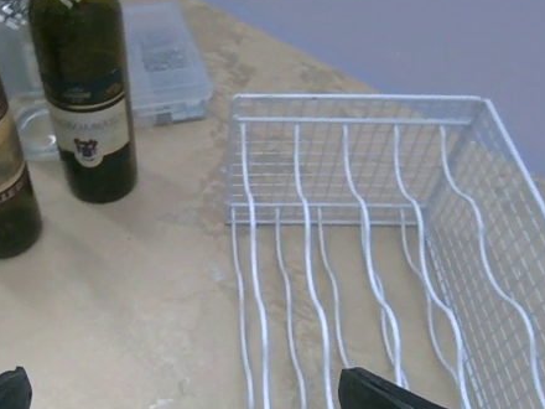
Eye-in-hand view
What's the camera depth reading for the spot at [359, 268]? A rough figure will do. It's about 515 mm away.
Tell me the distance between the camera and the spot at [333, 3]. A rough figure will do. It's about 697 mm away.
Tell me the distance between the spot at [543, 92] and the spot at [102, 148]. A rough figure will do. Roughly 448 mm.
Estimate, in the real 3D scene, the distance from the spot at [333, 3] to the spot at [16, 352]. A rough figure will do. Just about 545 mm.
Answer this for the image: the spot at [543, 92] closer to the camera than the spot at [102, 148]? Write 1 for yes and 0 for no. 0
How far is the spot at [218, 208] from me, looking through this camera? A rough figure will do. Roughly 544 mm from the viewpoint.
